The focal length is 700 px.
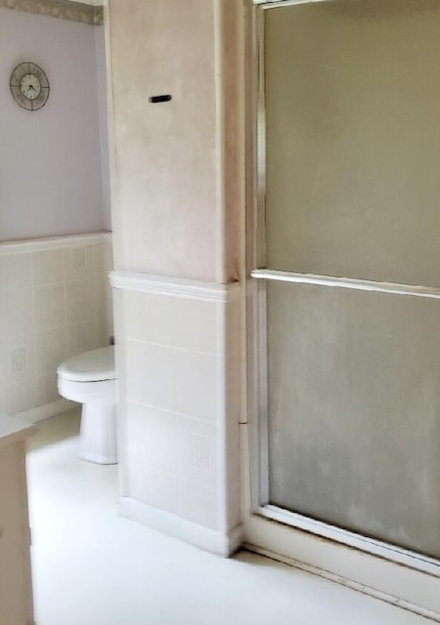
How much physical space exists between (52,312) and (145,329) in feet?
4.45

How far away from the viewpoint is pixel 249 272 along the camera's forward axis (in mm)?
2411

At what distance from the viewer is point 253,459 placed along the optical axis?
2.52 metres

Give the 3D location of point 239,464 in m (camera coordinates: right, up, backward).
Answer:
(0.07, -0.54, -2.52)

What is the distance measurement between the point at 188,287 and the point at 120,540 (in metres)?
0.97

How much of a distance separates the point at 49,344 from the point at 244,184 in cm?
187

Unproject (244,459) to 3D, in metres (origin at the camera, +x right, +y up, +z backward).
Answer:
(0.09, -0.52, -2.52)

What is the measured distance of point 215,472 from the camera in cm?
248

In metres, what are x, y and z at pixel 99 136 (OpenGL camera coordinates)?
(-0.68, 0.99, -3.97)

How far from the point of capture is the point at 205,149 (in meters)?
2.30

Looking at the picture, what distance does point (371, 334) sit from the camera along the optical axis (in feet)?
7.15

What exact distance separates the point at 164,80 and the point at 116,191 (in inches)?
17.6

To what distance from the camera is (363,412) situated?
224 centimetres

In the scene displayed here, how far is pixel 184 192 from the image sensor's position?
239 centimetres

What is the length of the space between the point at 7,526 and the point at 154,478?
1.05 m

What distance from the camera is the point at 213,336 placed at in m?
2.40

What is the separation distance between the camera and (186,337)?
8.13 feet

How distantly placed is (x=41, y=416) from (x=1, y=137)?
1459 millimetres
